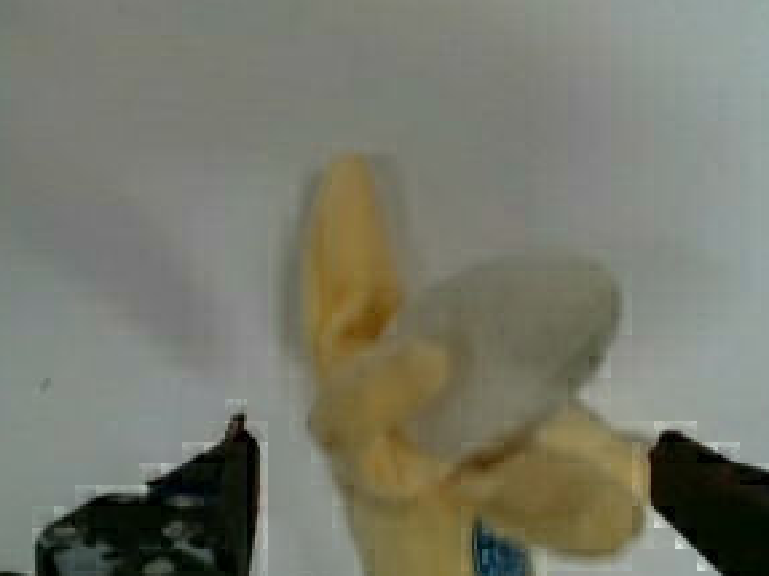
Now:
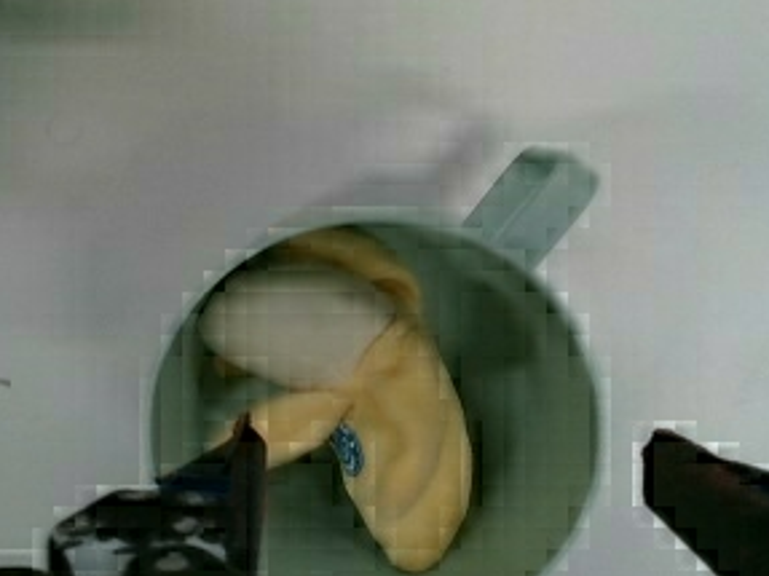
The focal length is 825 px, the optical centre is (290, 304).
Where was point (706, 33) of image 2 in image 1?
out of view
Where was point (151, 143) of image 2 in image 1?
out of view
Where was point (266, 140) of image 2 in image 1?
out of view
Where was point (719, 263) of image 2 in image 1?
out of view
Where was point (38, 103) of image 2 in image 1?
out of view
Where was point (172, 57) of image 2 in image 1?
out of view
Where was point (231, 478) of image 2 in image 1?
on the gripper
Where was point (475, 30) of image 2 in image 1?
out of view
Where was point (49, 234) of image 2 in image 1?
out of view
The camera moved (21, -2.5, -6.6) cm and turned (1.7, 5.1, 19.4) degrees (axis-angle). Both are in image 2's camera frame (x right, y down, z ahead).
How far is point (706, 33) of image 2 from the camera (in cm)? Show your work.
Match in image 1: out of view, so can't triangulate
Estimated depth: about 29.8 cm
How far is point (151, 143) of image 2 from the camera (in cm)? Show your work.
Match in image 1: out of view, so can't triangulate
Estimated depth: about 27.9 cm
